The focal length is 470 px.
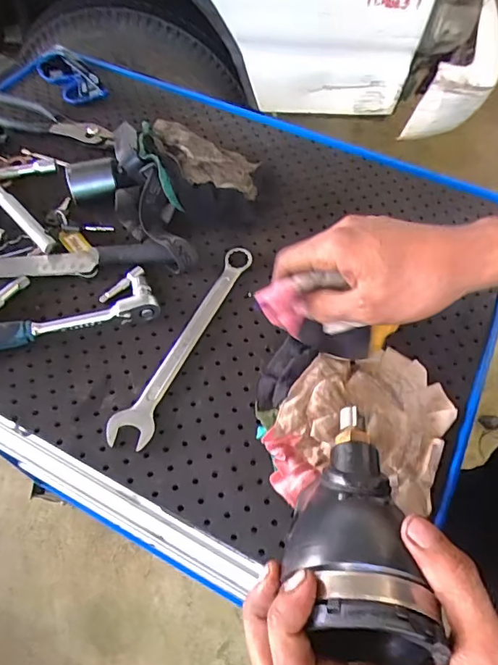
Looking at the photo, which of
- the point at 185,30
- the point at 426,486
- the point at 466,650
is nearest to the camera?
the point at 466,650

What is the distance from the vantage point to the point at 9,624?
1.161 meters

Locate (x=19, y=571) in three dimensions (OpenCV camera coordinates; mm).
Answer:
(-591, 616, 1222)

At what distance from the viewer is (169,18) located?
121.9 centimetres

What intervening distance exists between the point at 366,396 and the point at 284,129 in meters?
0.382

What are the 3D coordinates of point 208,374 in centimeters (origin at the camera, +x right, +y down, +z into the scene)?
(-3.5, 3.7, 41.7)

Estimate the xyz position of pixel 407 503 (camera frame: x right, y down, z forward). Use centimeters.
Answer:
(11.9, 12.7, 35.4)

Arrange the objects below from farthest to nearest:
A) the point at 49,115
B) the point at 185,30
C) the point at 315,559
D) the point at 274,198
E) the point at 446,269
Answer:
the point at 185,30
the point at 49,115
the point at 274,198
the point at 446,269
the point at 315,559

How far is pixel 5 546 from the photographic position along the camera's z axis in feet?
4.111

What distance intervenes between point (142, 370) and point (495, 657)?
31.2 centimetres

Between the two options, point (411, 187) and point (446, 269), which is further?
point (411, 187)

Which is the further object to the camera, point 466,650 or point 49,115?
point 49,115

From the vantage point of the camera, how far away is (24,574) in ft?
3.990

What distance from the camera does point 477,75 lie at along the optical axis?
4.187 ft

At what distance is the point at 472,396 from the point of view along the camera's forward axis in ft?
1.302

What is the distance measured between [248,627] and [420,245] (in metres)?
0.253

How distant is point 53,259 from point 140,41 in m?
1.122

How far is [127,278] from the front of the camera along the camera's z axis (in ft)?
1.512

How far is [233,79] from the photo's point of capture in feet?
4.343

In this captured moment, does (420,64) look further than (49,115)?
Yes

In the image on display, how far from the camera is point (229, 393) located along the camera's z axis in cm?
40.9

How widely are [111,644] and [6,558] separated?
360 mm

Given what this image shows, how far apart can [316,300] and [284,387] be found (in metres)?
0.073
